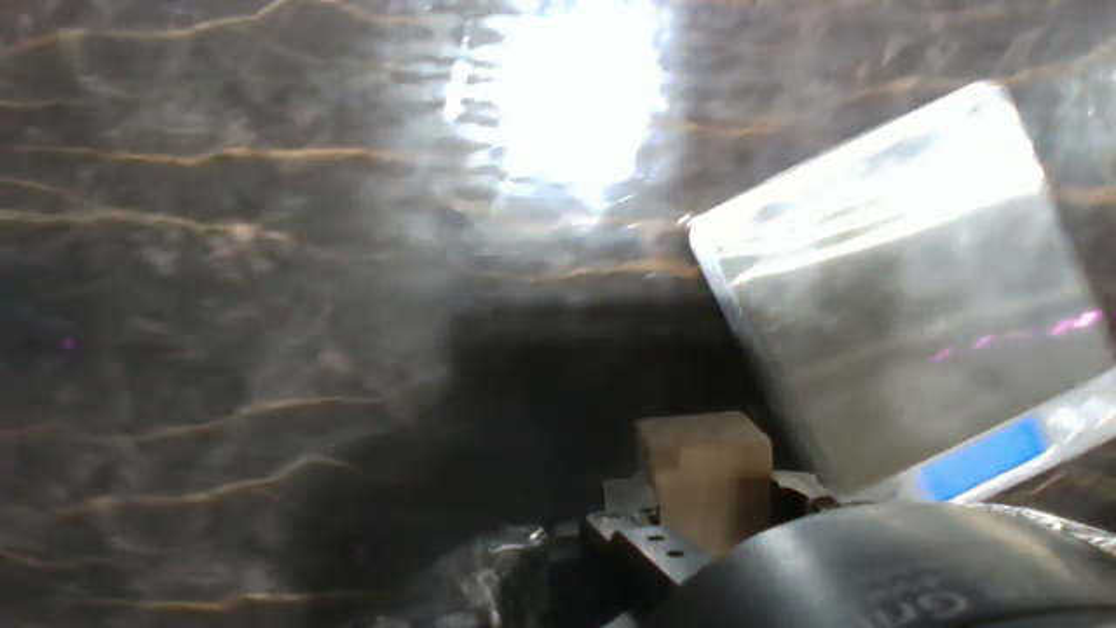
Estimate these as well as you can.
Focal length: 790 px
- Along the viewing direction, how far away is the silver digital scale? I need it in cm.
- 25.0 cm.
